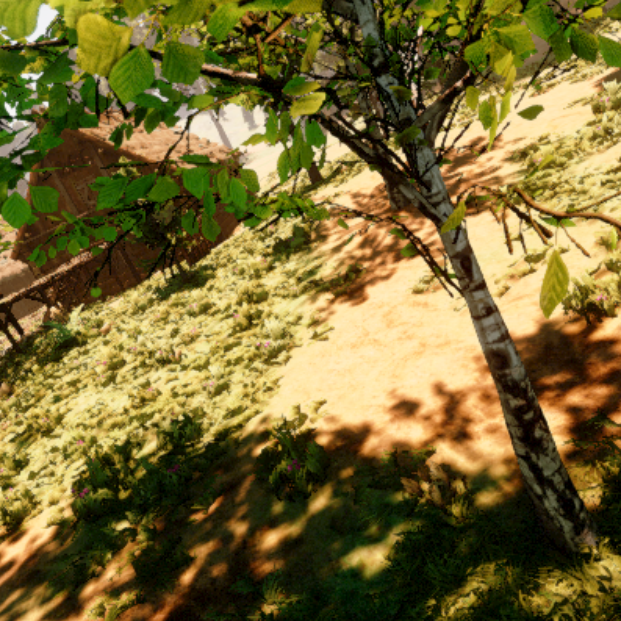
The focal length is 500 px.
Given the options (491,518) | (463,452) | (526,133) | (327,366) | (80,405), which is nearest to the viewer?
(491,518)

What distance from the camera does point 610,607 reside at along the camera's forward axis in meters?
2.67

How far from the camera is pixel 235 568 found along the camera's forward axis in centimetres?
423

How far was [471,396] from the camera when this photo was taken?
5.05 m

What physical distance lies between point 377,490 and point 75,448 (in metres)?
5.43

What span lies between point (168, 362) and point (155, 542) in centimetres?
470

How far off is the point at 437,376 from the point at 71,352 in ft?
31.4

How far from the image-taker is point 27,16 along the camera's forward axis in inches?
28.3

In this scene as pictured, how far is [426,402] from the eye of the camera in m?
5.26

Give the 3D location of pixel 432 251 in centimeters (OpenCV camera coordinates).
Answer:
(210, -103, 876)

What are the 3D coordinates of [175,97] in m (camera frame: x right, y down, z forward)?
(-0.52, -0.82, 1.90)

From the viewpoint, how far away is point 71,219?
100 inches

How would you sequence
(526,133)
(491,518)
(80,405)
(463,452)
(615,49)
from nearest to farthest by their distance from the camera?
(615,49), (491,518), (463,452), (80,405), (526,133)

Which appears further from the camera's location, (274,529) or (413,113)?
(274,529)

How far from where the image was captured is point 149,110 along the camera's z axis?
2.14 meters

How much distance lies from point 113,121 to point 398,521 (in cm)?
2580

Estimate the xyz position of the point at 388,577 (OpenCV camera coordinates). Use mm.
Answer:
(537, 1863, 3552)

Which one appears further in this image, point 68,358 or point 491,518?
point 68,358

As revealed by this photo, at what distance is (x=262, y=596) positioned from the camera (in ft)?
12.5

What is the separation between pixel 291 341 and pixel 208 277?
6073mm

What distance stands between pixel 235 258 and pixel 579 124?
8532 millimetres

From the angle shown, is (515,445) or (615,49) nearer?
(615,49)

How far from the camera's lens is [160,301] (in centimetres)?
1350
